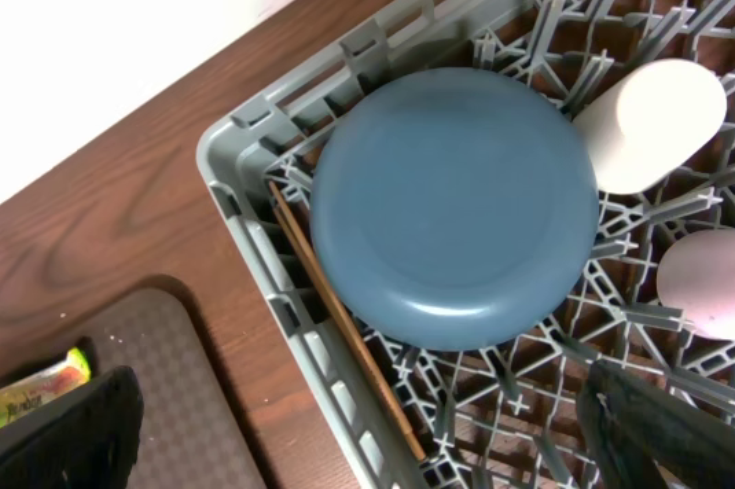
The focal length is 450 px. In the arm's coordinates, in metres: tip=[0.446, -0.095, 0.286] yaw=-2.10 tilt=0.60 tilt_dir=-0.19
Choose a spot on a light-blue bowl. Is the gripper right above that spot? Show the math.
Light-blue bowl: pixel (456, 198)
Where the gripper would land: (423, 334)
Error right in the image ≈ 0.022 m
Error up in the image ≈ 0.083 m
Image right, in the arm's axes = (cos(yaw), sin(yaw)) = (cos(-2.10), sin(-2.10)) = (-0.505, -0.863)
Image up, in the arm's axes = (-sin(yaw), cos(yaw)) = (0.863, -0.505)
Move = error right × image right + error up × image up = 0.022 × (-0.505, -0.863) + 0.083 × (0.863, -0.505) = (0.061, -0.061) m
New position = tip + move = (0.446, -0.095) + (0.061, -0.061) = (0.507, -0.156) m
Distance to move = √(0.061² + (-0.061)²) = 0.086 m
Lined up (within 0.02 m)? 0.086 ≥ 0.02, so no
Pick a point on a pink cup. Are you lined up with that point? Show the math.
Pink cup: pixel (728, 268)
Where the gripper would land: (423, 334)
Error right in the image ≈ 0.172 m
Error up in the image ≈ 0.040 m
Image right, in the arm's axes = (cos(yaw), sin(yaw)) = (cos(-2.10), sin(-2.10)) = (-0.505, -0.863)
Image up, in the arm's axes = (-sin(yaw), cos(yaw)) = (0.863, -0.505)
Move = error right × image right + error up × image up = 0.172 × (-0.505, -0.863) + 0.040 × (0.863, -0.505) = (-0.052, -0.169) m
New position = tip + move = (0.446, -0.095) + (-0.052, -0.169) = (0.394, -0.264) m
Distance to move = √((-0.052)² + (-0.169)²) = 0.177 m
Lined up (within 0.02 m)? 0.177 ≥ 0.02, so no
